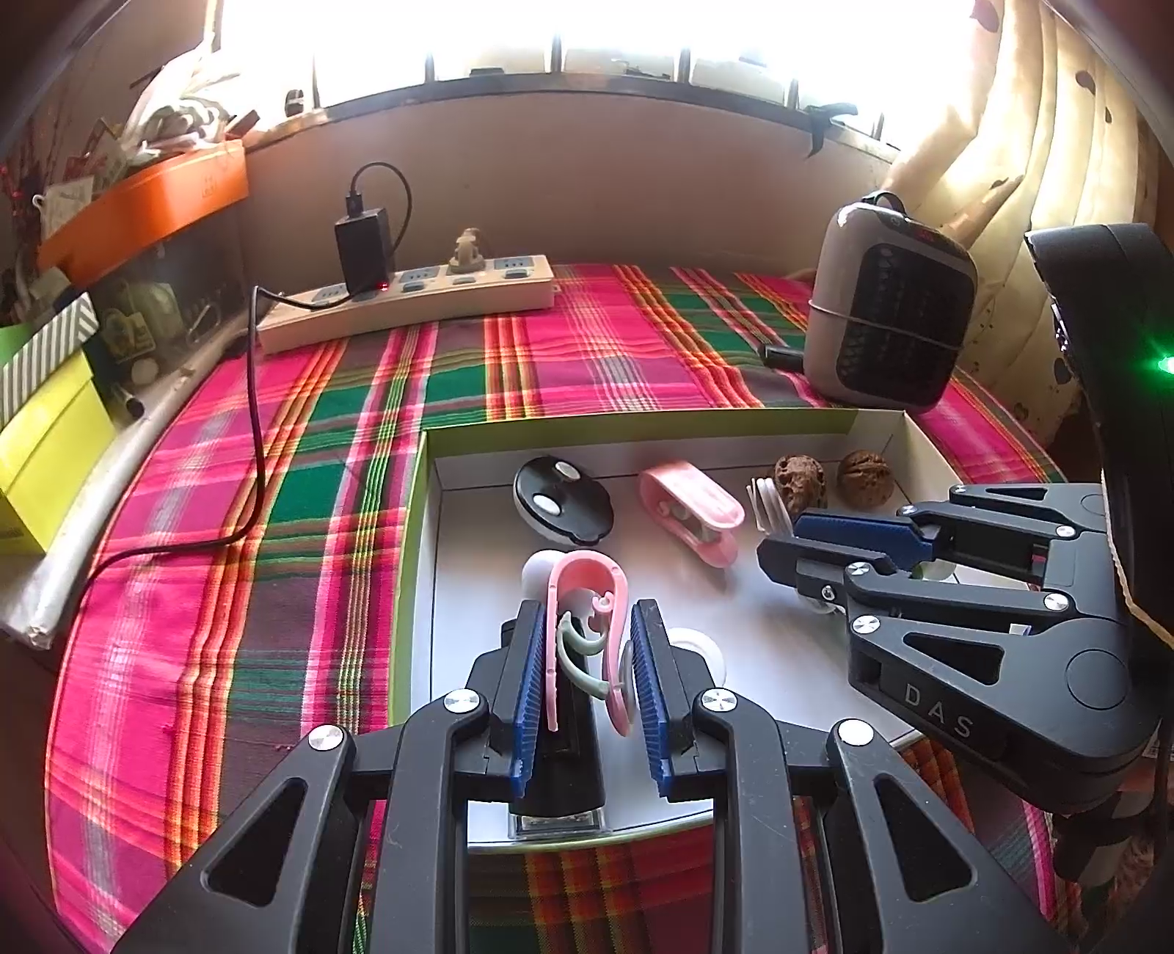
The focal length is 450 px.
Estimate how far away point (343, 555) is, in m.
0.17
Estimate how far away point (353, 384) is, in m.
0.26
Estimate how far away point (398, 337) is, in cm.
29.9
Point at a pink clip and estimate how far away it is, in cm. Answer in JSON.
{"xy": [679, 494], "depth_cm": 16.2}
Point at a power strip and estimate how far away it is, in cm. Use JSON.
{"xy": [519, 282], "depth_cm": 31.1}
